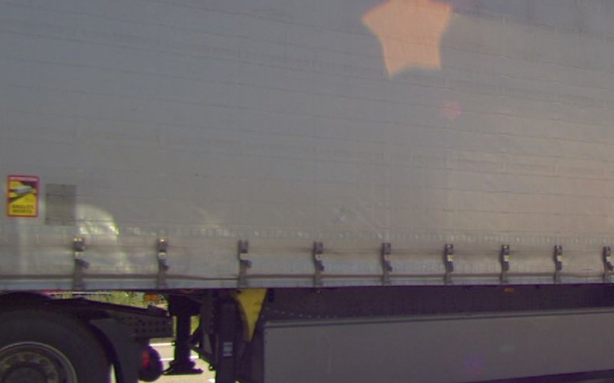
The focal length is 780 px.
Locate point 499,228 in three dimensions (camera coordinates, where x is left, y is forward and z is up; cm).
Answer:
(-164, 649, -30)

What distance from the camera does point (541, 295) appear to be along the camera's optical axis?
7089 mm

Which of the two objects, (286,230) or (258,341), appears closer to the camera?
(286,230)

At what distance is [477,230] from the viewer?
642 cm

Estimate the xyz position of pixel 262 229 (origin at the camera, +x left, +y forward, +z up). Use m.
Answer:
(0.30, 5.84, -0.27)

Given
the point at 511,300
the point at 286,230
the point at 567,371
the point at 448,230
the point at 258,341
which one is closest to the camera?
the point at 286,230

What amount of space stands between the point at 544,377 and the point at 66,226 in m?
4.86

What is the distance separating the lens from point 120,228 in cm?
560

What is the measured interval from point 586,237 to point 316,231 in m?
2.64

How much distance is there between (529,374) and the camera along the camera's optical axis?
317 inches

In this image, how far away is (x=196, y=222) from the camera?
18.7 ft

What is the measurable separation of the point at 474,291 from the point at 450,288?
1.30 ft

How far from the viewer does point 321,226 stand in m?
5.99

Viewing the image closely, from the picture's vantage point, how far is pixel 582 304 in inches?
264

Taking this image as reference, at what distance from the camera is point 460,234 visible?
6.47 m

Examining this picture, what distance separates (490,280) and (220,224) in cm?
254

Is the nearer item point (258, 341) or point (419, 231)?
point (419, 231)

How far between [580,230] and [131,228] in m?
3.80

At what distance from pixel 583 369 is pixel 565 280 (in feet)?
4.14

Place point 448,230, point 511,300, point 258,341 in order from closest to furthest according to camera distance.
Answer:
point 448,230, point 511,300, point 258,341

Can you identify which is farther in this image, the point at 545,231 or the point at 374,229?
the point at 545,231

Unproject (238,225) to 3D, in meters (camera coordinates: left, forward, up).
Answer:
(0.46, 5.80, -0.24)

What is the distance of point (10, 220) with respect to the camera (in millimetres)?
5357
